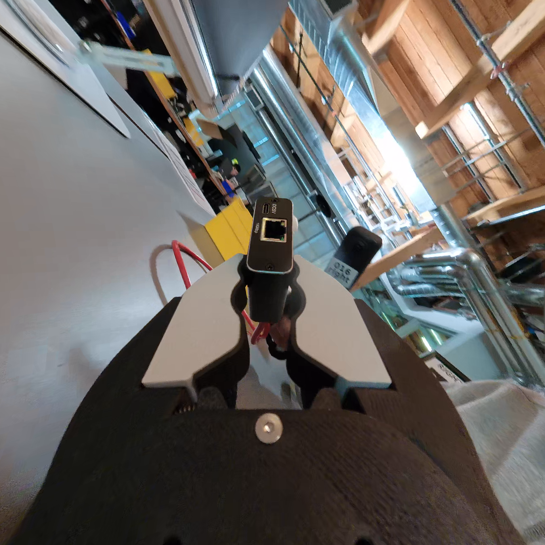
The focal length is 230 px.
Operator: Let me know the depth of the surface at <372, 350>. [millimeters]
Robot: 71mm
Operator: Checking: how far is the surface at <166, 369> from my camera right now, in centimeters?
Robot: 6.6cm
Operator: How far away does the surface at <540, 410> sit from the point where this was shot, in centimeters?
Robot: 29.9cm
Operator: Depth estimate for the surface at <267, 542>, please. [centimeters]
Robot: 3.6cm
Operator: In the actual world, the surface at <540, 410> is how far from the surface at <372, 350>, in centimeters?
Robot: 42.3cm
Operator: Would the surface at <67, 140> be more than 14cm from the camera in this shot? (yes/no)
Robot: yes
